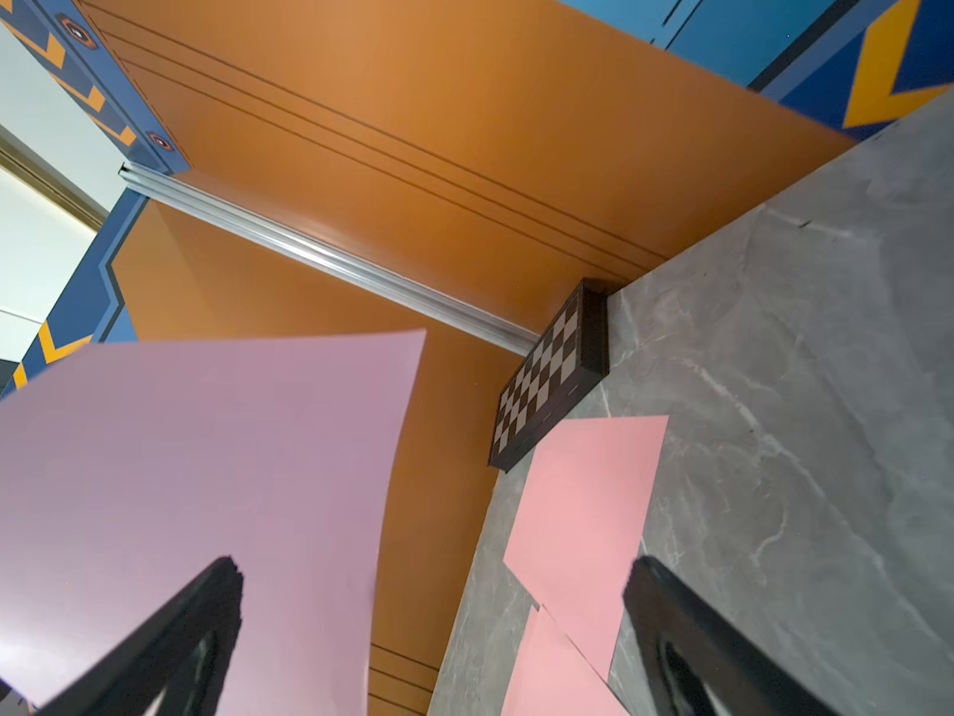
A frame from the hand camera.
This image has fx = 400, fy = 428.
Aim at the pink sheet @ x=556, y=684 image vertical direction ... down
the pink sheet @ x=556, y=684 left or right of hand ... right
TCP to the pink sheet @ x=556, y=684 along tool axis (centimetres) ... 15
depth to the pink paper @ x=579, y=523 (centimetres) ... 44
